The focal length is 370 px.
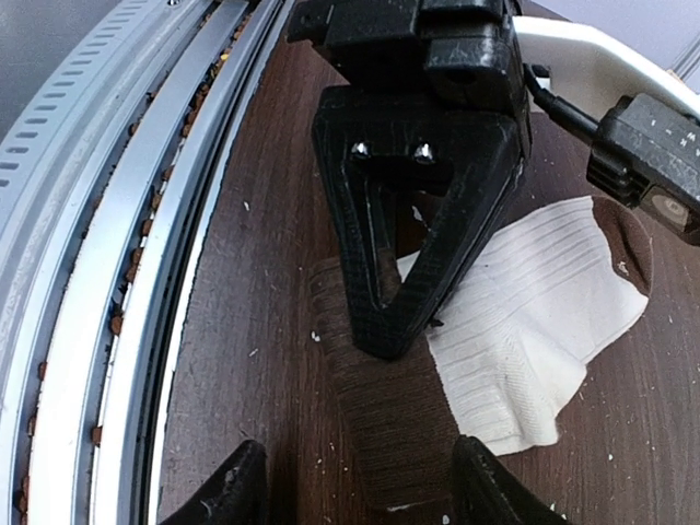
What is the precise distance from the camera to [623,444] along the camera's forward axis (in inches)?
5.54

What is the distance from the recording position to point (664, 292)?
19.7 centimetres

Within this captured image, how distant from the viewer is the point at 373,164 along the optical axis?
4.52 inches

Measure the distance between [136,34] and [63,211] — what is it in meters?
0.148

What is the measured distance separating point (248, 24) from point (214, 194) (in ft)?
0.497

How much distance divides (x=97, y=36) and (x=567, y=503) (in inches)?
15.34

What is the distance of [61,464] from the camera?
0.091m

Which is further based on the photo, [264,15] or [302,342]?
[264,15]

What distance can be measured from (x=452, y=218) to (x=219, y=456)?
0.108m

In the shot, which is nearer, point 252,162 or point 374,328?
point 374,328

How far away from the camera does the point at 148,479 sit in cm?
10.0

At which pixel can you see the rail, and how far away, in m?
[98, 272], 0.126 m

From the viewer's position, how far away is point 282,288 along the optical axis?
14.2 cm

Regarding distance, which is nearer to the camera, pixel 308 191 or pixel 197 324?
pixel 197 324

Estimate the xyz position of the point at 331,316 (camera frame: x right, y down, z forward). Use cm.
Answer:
(-0.9, 2.1, 13.8)

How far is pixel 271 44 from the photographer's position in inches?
8.43

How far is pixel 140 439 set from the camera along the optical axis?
10.6 centimetres

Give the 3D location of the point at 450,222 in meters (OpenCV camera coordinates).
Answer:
(0.026, -0.010, 0.099)
